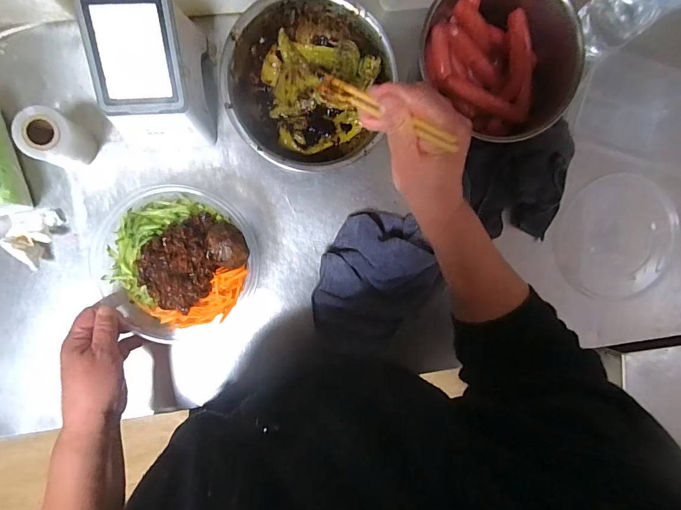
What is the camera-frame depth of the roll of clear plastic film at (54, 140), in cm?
41.3
